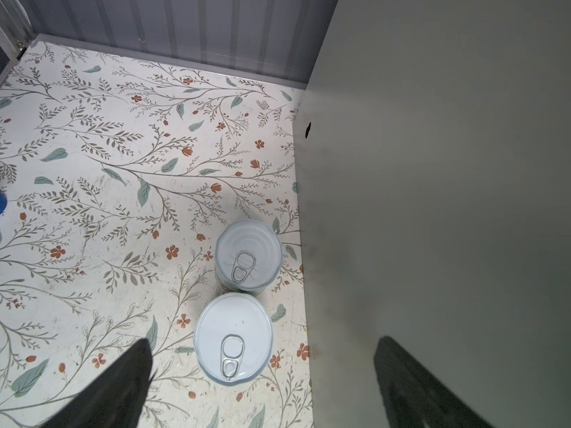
**Question:** If I'm looking through this camera, how far away is the point at (497, 345)?
**Answer:** 106 mm

**Question:** how far apart the point at (497, 345) and the point at (392, 123)
**Answer:** 131 mm

**Question:** At what distance from the camera does the point at (392, 123) appear?
**Answer:** 177 mm

**Question:** Would you say the point at (322, 411) sits under 100 mm away from the camera? Reply YES or NO.
**Answer:** NO

**Question:** As seen in the photo, which lies farther from the camera: the point at (111, 15) or the point at (486, 336)?
**Answer:** the point at (111, 15)

**Question:** Using depth, how far is the point at (111, 15) from the point at (499, 243)?
**Answer:** 588 mm

**Question:** Is the point at (499, 243) nearer than 200 mm to the camera or not? Reply YES or NO.
**Answer:** YES

**Question:** Length of the straight line joining the point at (512, 368) and the point at (322, 411)?
**Answer:** 201 mm

